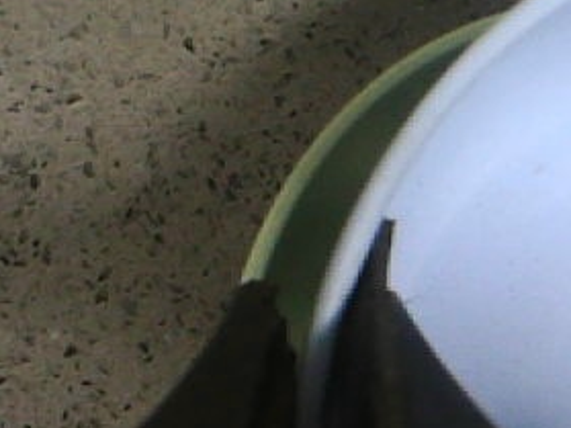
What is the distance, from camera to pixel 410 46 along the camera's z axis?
21.6cm

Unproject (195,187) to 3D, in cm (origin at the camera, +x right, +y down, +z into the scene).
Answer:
(-1.8, -0.6, 20.6)

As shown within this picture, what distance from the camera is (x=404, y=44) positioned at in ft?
0.709

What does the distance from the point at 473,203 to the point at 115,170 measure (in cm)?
8.0

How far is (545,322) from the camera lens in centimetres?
16.4

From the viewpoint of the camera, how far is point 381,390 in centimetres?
9.4

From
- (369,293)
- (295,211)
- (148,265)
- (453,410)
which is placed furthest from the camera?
(148,265)

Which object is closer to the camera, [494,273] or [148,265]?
[494,273]

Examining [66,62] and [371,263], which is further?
[66,62]

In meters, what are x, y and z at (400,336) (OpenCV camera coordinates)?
(0.012, 0.013, 0.104)

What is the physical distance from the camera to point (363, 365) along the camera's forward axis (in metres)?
0.102

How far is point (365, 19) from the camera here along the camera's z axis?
0.215m

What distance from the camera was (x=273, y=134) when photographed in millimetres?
210

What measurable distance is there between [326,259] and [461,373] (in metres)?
0.030

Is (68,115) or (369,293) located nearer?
(369,293)

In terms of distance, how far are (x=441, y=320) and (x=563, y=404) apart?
2.7 cm

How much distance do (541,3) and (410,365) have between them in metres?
0.053

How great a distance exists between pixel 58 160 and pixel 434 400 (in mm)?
129

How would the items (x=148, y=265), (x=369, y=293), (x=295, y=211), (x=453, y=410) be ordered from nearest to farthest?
(x=453, y=410)
(x=369, y=293)
(x=295, y=211)
(x=148, y=265)

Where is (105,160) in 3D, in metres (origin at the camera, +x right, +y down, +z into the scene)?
(-0.036, -0.011, 0.204)

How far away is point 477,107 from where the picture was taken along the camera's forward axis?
14.2 centimetres

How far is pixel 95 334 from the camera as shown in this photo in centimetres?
20.0

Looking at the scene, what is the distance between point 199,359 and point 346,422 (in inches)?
0.67
